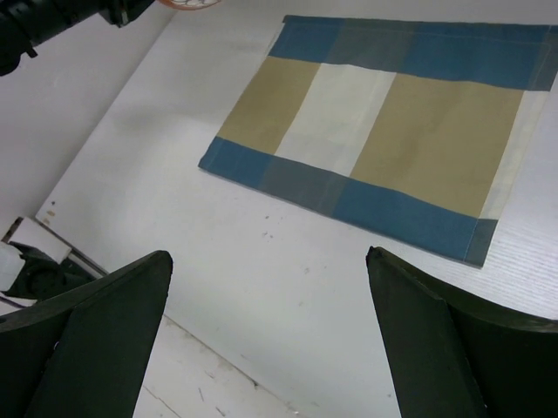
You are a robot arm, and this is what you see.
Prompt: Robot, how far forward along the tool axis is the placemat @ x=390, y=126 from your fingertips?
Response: 34.1 cm

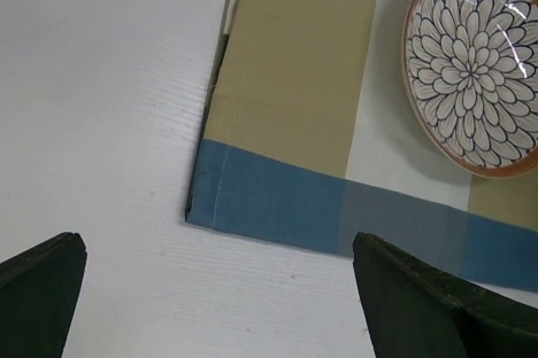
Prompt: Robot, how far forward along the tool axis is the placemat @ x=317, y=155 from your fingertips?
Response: 18.2 cm

